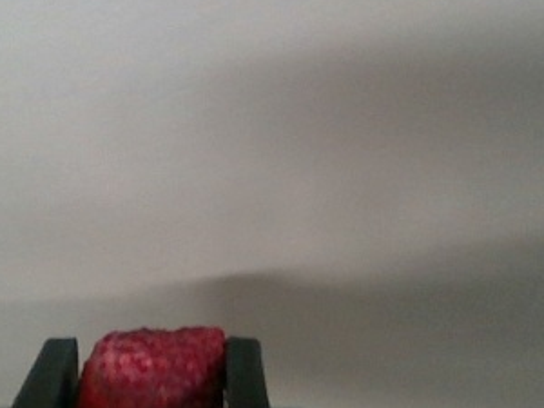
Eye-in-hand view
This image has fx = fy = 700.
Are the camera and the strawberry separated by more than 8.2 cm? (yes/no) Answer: yes
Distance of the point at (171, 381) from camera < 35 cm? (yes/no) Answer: yes
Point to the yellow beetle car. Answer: I can't tell, because I don't see any yellow beetle car.
